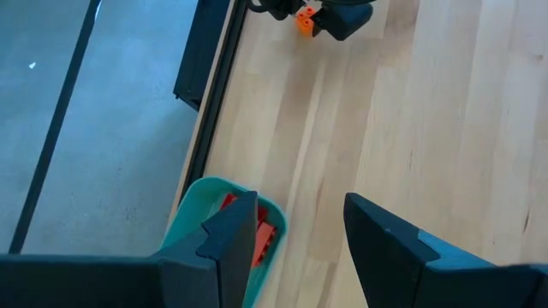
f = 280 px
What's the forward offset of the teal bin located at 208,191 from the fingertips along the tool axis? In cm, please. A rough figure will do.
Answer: Still 27 cm.
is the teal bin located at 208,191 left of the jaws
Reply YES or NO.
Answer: YES.
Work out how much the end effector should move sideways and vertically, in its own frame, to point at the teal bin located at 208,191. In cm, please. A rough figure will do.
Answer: Go 11 cm left and 13 cm down.
